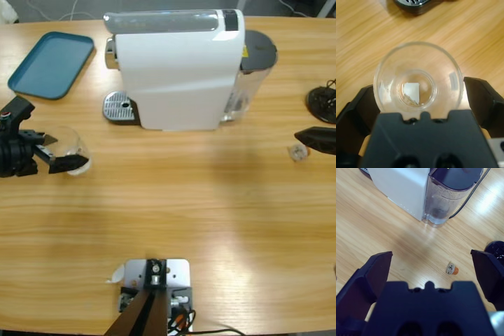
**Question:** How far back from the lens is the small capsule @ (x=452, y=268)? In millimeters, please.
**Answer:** 312 millimeters

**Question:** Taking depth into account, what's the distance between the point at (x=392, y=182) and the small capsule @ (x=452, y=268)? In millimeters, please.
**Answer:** 271 millimeters

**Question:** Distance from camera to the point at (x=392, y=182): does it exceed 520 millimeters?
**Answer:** No

